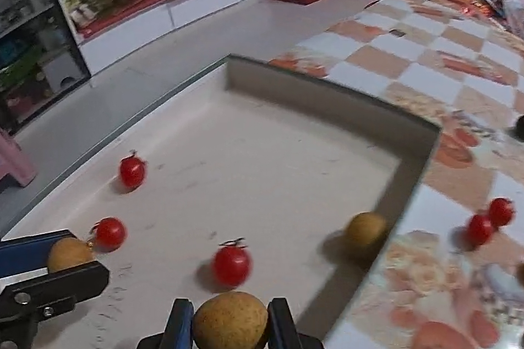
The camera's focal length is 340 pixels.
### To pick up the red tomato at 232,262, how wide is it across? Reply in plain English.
Probably around 0.022 meters.

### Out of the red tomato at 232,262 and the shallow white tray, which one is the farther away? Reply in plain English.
The shallow white tray is more distant.

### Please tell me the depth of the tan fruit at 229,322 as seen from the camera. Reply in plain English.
I'd estimate 0.105 meters.

